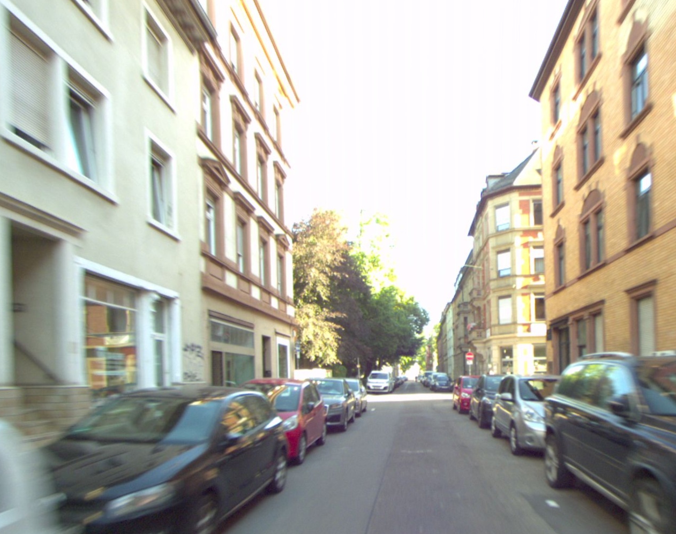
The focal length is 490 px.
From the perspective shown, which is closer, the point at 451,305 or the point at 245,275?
the point at 245,275

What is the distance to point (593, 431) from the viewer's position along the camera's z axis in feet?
14.5

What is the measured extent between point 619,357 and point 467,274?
38.9 metres

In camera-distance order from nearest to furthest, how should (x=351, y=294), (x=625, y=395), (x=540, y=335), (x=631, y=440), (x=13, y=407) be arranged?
1. (x=631, y=440)
2. (x=625, y=395)
3. (x=13, y=407)
4. (x=540, y=335)
5. (x=351, y=294)

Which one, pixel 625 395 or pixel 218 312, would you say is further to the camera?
pixel 218 312

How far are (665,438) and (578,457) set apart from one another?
1.40 m

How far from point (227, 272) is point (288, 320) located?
6.52m

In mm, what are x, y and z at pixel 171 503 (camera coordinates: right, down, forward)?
(-1308, 1859, 3787)

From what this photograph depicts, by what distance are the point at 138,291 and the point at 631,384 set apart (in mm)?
9824

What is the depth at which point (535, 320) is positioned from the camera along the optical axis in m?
33.9

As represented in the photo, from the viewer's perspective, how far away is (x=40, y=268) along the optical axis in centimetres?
907

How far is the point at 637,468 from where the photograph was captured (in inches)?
132

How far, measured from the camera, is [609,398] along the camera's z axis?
4.55m

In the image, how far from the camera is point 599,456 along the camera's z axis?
159 inches

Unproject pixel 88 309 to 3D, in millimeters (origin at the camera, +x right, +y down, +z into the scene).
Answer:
(-4487, 894, 9902)

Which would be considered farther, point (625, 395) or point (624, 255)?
point (624, 255)

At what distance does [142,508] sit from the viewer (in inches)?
142

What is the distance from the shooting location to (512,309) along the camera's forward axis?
115 ft

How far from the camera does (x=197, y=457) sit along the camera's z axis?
458cm

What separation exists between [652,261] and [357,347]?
3058 centimetres

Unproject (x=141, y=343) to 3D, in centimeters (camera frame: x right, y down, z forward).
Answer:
(-416, 173, 1129)

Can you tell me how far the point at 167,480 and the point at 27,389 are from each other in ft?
19.3

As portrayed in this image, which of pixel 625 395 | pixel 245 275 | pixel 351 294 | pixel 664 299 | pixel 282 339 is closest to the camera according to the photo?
pixel 625 395
